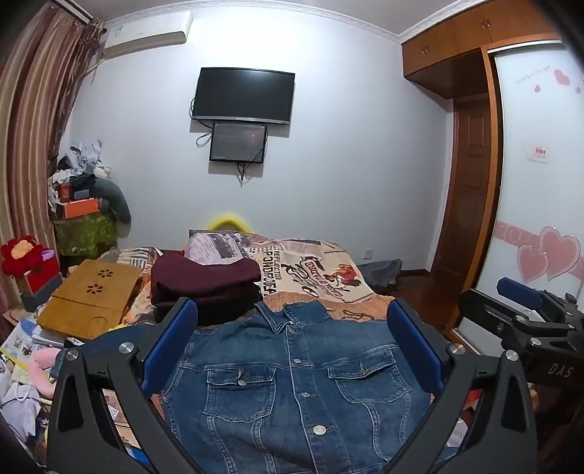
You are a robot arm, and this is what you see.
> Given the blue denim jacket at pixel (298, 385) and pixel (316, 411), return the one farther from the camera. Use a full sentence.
When the blue denim jacket at pixel (298, 385) and pixel (316, 411) are compared by camera distance, the farther is the blue denim jacket at pixel (298, 385).
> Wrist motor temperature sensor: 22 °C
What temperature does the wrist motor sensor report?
22 °C
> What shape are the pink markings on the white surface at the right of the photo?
They are heart shapes.
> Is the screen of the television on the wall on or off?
Off
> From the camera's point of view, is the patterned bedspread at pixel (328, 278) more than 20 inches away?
Yes.
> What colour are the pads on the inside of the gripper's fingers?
The pads are blue.
